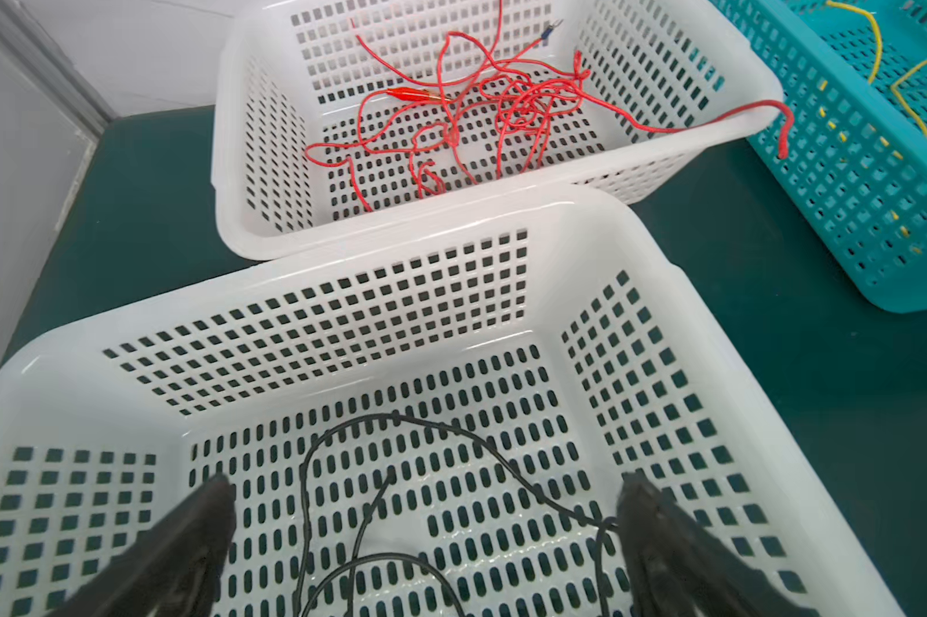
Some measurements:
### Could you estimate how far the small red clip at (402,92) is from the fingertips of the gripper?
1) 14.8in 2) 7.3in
1

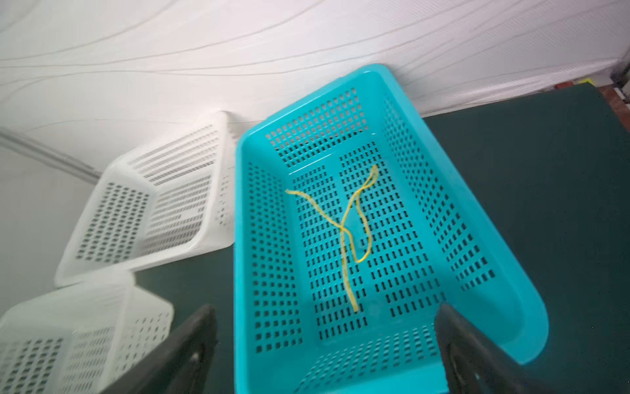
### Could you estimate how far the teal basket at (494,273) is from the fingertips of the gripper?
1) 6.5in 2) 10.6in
1

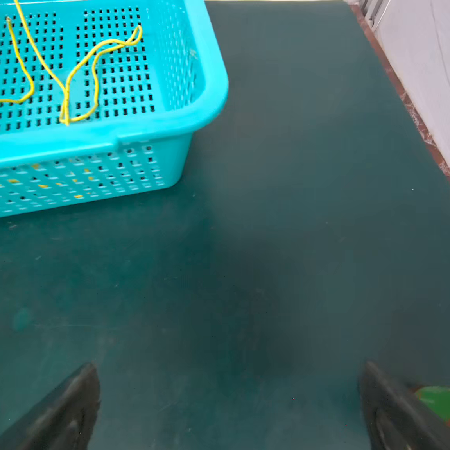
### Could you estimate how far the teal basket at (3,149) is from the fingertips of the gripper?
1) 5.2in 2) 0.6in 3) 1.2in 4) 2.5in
1

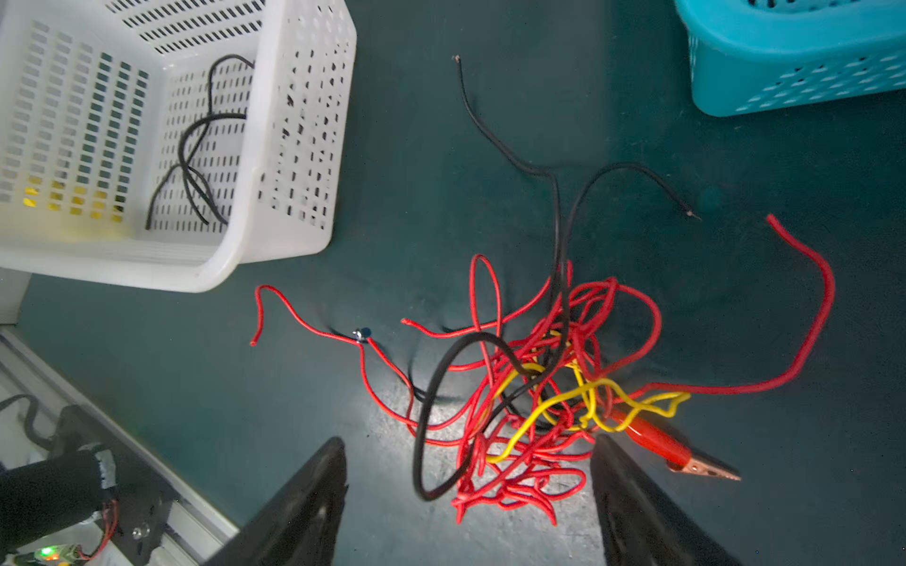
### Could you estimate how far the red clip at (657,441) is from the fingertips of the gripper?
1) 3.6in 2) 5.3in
2

